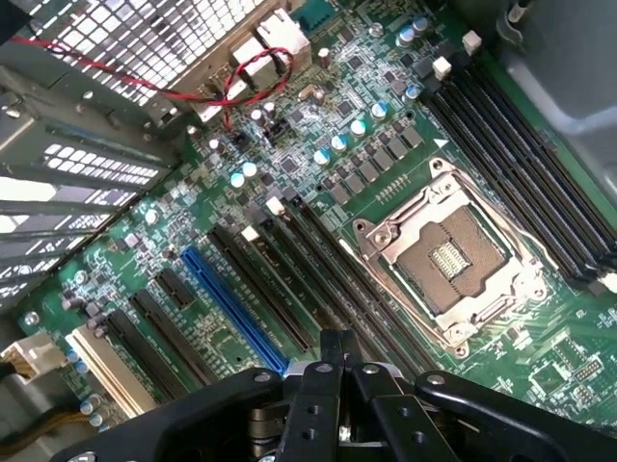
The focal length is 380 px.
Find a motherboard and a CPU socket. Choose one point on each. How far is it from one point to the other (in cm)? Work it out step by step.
Motherboard: pixel (348, 206), depth ≈ 22.2 cm
CPU socket: pixel (446, 252), depth ≈ 21.8 cm
Difference across the image ≈ 6.3 cm
Depth difference = 22.2 - 21.8 = 0.4 cm
Total distance = √(difference across the image² + depth difference²) = √(6.3² + 0.4²) = 6.3 cm
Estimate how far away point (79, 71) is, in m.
0.140
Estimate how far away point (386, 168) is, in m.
0.215
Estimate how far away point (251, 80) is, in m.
0.203
